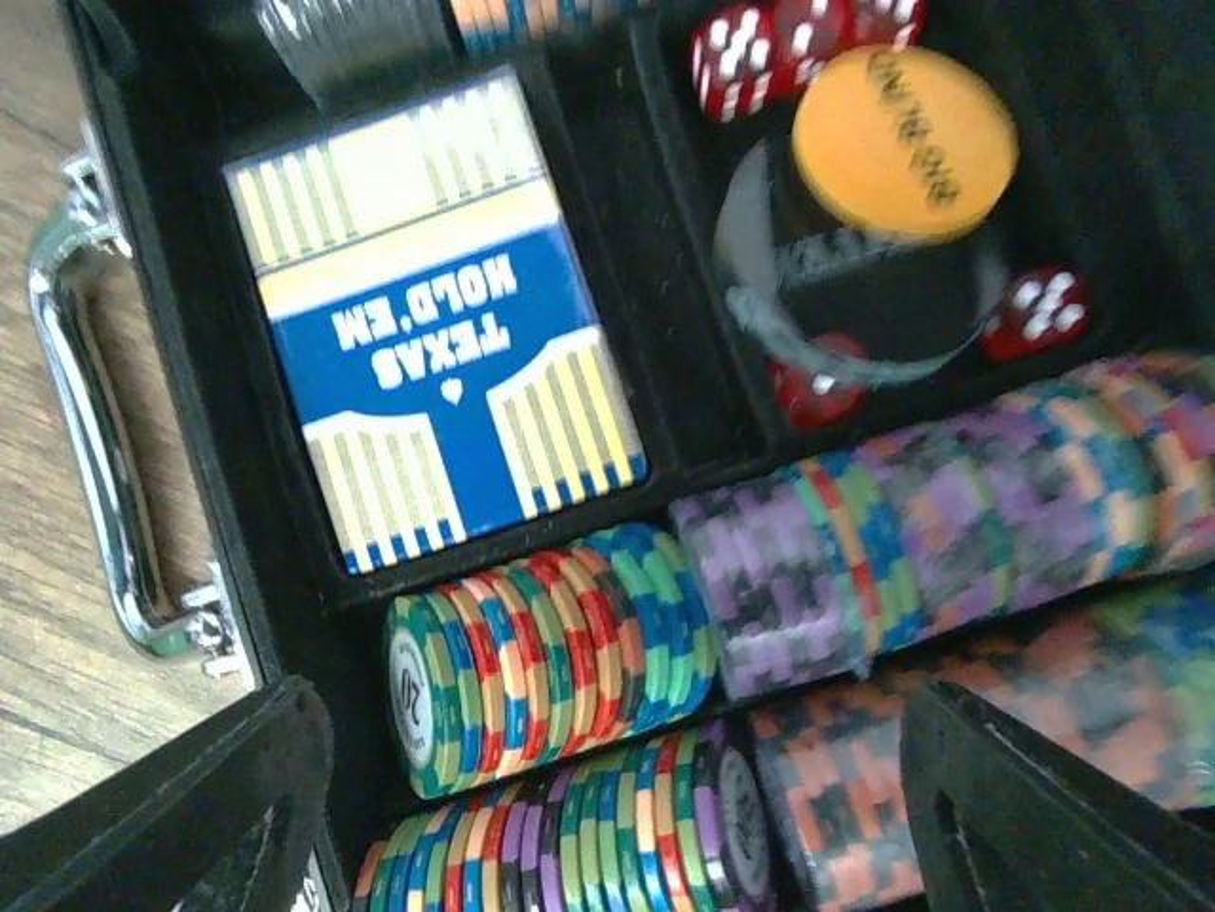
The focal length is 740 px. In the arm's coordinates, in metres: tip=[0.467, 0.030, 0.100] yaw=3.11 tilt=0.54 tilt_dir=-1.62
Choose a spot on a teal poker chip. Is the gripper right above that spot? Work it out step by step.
Teal poker chip: pixel (428, 721)
Going straight down, the gripper lands at: (613, 667)
Error right in the image ~ -0.035 m
Error up in the image ~ -0.011 m
Image right, in the arm's axes = (cos(yaw), sin(yaw)) = (cos(3.11), sin(3.11)) = (-1.000, 0.032)
Image up, in the arm's axes = (-sin(yaw), cos(yaw)) = (-0.032, -1.000)
Move = error right * image right + error up * image up = -0.035 * (-1.000, 0.032) + (-0.011) * (-0.032, -1.000) = (0.035, 0.010) m
Target = tip + move = (0.467, 0.030) + (0.035, 0.010) = (0.502, 0.040) m
Distance to move = sqrt(0.035**2 + 0.010**2) = 0.036 m
Lined up (within 0.02 m)? 0.036 >= 0.02, so no
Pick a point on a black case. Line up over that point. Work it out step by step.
Black case: pixel (186, 90)
Going straight down, the gripper lands at: (613, 667)
Error right in the image ~ -0.094 m
Error up in the image ~ 0.121 m
Image right, in the arm's axes = (cos(yaw), sin(yaw)) = (cos(3.11), sin(3.11)) = (-1.000, 0.032)
Image up, in the arm's axes = (-sin(yaw), cos(yaw)) = (-0.032, -1.000)
Move = error right * image right + error up * image up = -0.094 * (-1.000, 0.032) + 0.121 * (-0.032, -1.000) = (0.090, -0.124) m
Target = tip + move = (0.467, 0.030) + (0.090, -0.124) = (0.557, -0.094) m
Distance to move = sqrt(0.090**2 + (-0.124)**2) = 0.153 m
Already lined up (within 0.02 m)? 0.153 >= 0.02, so no
